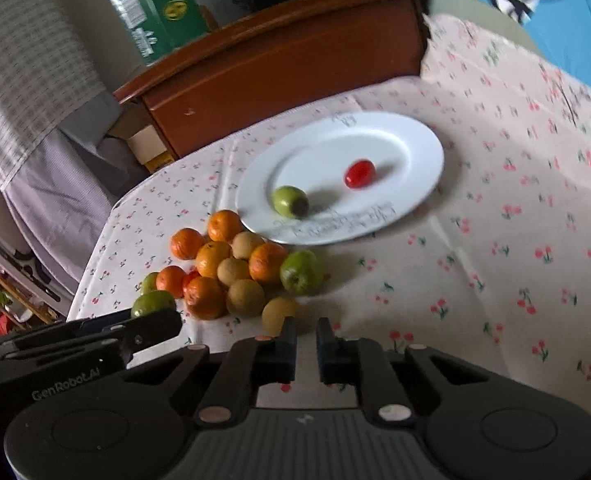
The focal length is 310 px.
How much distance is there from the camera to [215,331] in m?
0.21

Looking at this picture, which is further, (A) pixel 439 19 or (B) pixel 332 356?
(A) pixel 439 19

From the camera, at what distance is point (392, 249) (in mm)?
205

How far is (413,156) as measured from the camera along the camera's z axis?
26.1 cm

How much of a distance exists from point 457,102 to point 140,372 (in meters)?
0.40

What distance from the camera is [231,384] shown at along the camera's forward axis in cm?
6.7

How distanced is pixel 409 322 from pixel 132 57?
0.92 metres

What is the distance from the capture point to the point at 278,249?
21.6 cm

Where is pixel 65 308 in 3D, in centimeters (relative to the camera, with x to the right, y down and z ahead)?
(-70.0, 19.9, 72.0)

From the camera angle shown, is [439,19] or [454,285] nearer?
[454,285]

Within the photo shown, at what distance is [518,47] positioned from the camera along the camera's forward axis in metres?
0.18

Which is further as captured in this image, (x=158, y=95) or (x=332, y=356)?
(x=158, y=95)

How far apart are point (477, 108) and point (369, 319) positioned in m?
0.28

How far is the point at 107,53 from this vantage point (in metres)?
0.60

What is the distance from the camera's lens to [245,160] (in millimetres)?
381

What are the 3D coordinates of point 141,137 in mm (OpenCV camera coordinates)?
(-324, -219, 563)

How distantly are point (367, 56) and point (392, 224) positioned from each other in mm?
299
